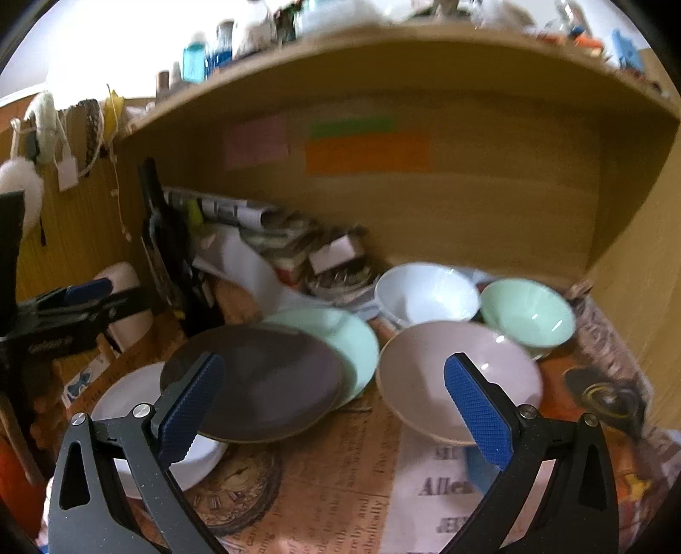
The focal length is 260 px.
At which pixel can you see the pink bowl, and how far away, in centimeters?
(419, 376), 25.5 centimeters

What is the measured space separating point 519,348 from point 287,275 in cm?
33.3

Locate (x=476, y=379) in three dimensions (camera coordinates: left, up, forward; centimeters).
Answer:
(-5.4, -3.6, 8.3)

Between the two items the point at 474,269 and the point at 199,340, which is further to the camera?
the point at 474,269

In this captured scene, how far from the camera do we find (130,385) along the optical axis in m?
0.246

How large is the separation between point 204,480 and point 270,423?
0.089 m

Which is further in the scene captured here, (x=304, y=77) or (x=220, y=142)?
(x=220, y=142)

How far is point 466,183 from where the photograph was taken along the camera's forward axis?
1.134ft

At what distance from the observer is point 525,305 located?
1.032 ft

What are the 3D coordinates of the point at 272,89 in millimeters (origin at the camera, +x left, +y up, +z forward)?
(74, 234, 253)

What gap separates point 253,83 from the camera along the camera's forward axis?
21.1 cm

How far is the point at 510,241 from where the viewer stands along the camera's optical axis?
0.356 meters

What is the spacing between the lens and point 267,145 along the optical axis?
1.389 ft

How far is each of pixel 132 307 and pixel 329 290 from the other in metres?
0.284

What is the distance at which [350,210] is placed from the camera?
43.6 centimetres

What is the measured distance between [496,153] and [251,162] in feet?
1.406

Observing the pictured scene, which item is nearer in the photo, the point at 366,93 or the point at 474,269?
the point at 366,93

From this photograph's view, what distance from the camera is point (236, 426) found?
0.647 feet
